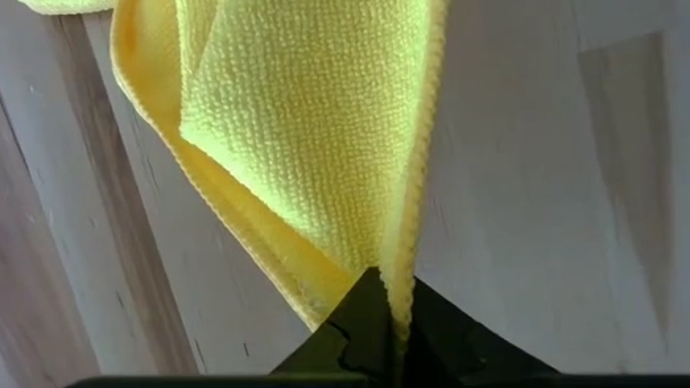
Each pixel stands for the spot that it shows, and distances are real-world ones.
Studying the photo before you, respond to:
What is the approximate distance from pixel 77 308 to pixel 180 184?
2.86 inches

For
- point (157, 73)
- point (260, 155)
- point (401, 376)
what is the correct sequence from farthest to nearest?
point (157, 73), point (260, 155), point (401, 376)

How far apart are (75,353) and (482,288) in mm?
177

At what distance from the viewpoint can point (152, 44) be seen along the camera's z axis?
162mm

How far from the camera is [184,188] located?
0.573 feet

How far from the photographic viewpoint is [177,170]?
0.174 meters

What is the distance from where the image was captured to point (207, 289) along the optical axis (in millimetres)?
177

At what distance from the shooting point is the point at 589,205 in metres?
0.161

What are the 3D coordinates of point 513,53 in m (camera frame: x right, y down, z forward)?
(0.063, -0.052, 0.160)

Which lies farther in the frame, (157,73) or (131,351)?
(131,351)

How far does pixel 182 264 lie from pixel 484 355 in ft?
0.478

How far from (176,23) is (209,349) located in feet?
0.426

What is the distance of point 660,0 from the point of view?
154 millimetres

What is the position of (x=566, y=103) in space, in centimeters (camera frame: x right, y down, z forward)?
(8.3, -3.4, 15.9)

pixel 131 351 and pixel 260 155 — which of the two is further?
pixel 131 351

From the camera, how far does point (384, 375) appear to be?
6.2 cm

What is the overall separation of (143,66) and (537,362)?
0.161 meters

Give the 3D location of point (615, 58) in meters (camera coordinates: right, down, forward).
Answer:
(0.100, -0.050, 0.157)

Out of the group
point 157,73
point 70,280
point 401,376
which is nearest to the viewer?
point 401,376

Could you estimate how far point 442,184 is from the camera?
0.166 metres

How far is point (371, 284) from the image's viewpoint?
9.2 centimetres

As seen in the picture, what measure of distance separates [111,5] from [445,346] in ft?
0.572

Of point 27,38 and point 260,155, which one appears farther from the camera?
point 27,38
